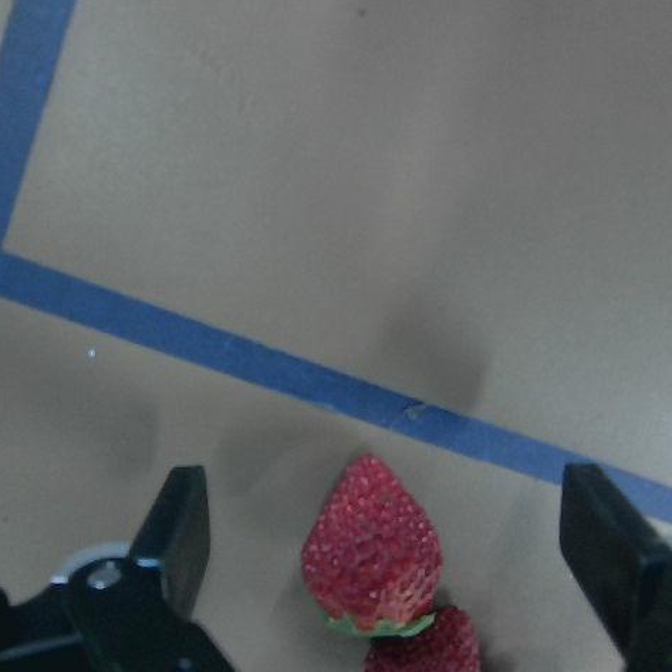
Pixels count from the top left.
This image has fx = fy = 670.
- How far am I from the strawberry at (372, 559), measured at the fingertips, in centimeters?
- 2 cm
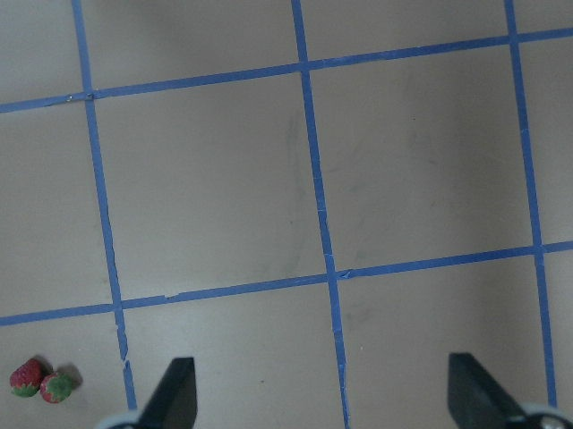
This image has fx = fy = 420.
- How far am I from the strawberry at (27, 377), measured at the fingertips, in centimeters?
- 43 cm
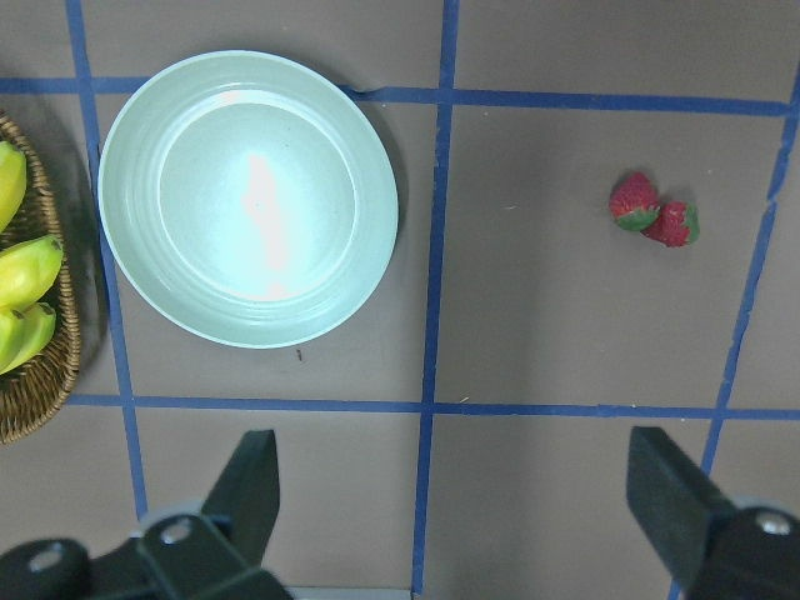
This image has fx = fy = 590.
- How far am I from the plate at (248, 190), measured at the fingertips, in centimeters?
- 29 cm
